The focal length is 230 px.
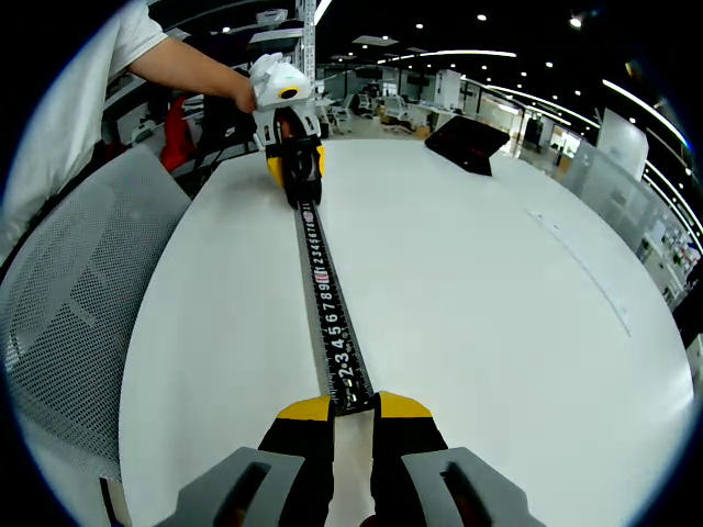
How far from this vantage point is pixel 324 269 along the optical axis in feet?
0.634

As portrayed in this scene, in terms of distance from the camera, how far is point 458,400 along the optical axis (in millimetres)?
130

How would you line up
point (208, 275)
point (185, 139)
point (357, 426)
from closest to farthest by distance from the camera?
point (357, 426)
point (208, 275)
point (185, 139)

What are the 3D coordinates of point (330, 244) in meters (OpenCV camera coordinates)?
(-0.025, -0.035, 0.233)

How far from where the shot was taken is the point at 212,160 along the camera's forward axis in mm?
859

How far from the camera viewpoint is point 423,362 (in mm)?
150

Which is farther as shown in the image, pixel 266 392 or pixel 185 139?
pixel 185 139

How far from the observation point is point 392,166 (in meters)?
0.406

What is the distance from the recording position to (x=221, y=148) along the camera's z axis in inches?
35.23

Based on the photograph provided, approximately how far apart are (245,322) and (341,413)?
104 millimetres

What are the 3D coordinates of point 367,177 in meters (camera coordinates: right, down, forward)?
(0.021, -0.169, 0.360)

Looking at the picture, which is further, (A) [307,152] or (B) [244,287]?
(A) [307,152]

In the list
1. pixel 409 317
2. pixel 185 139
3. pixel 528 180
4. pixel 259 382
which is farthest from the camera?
pixel 185 139

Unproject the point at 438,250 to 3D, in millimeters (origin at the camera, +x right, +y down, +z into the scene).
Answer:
(89, -30, 233)

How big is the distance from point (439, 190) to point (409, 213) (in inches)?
4.28

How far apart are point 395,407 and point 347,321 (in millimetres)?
76

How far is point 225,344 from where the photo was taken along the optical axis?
15.2 cm

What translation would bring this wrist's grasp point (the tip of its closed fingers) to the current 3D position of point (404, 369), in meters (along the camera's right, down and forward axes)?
(0.030, -0.001, 0.021)

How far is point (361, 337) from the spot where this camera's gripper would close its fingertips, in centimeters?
4.1

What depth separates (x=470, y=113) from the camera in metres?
3.751

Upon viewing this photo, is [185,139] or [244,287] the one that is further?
[185,139]

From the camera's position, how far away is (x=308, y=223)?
239mm

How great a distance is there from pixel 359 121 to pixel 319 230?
509.4cm

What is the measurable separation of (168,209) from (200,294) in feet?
0.765

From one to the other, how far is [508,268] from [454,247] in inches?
2.68

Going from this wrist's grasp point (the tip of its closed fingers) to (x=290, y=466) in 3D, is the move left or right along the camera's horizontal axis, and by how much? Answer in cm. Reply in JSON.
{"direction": "left", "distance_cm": 2.3}

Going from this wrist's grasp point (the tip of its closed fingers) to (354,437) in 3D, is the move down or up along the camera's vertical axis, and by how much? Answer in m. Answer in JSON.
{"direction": "down", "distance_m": 0.030}
